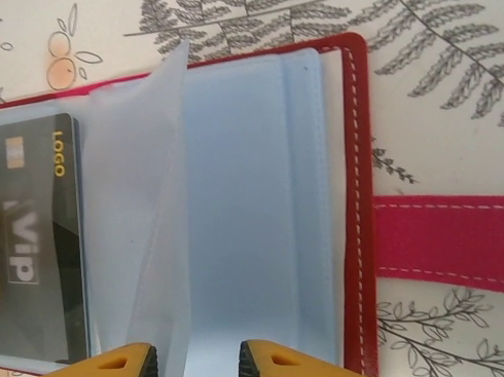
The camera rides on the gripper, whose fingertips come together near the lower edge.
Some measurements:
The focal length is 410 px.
[request] If I'm the end effector, what's the offset to the credit card at (21, 170) from my fingertips? Answer in cm.
[reply] left 6.4 cm; up 2.2 cm; forward 6.9 cm
